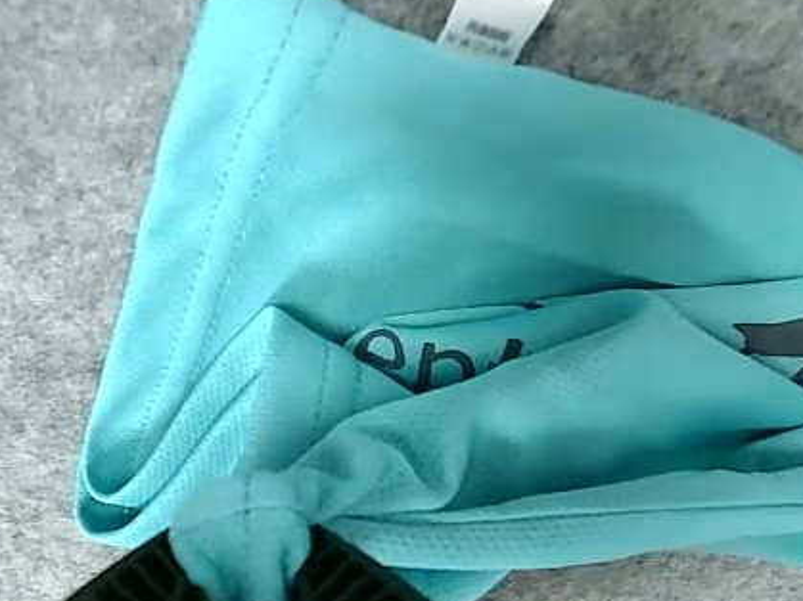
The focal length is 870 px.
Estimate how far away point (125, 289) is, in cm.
16.5
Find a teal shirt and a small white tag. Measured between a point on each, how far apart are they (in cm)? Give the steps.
Teal shirt: at (483, 318), depth: about 17.1 cm
Small white tag: at (495, 16), depth: about 12.9 cm
Gap across the image: about 4.2 cm
Depth gap = 17.1 - 12.9 = 4.2 cm
Total distance = sqrt(gap across the image^2 + depth gap^2) = sqrt(4.2^2 + 4.2^2) = 5.9 cm
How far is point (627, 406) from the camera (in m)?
0.161
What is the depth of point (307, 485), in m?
0.134
